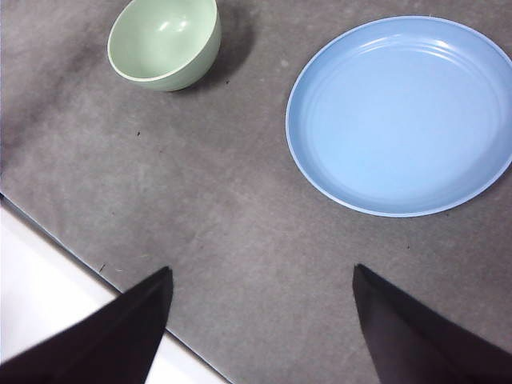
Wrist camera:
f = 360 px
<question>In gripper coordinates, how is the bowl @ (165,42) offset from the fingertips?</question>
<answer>left 12.1 centimeters, then up 8.2 centimeters, then forward 38.4 centimeters</answer>
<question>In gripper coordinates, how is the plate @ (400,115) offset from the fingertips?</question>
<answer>right 13.1 centimeters, then up 1.4 centimeters, then forward 24.2 centimeters</answer>
